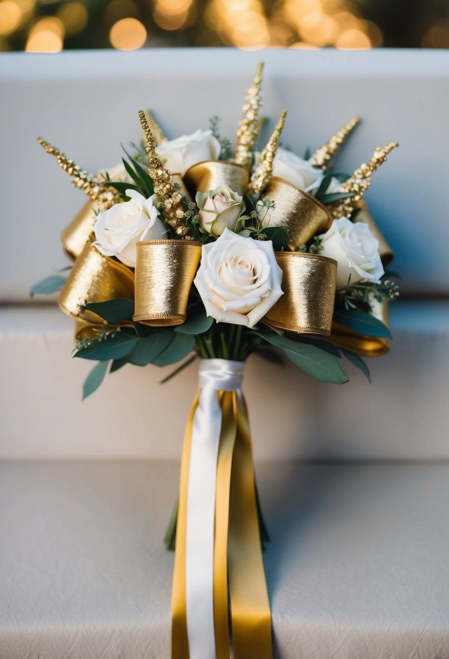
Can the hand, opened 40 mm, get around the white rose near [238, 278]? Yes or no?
no
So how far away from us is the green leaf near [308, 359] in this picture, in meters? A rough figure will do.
approx. 0.61 m
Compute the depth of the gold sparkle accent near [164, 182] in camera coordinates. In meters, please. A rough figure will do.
approx. 0.59 m
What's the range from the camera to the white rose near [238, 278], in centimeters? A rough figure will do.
approx. 55 cm
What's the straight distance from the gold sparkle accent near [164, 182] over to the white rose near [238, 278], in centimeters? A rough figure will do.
approx. 10 cm
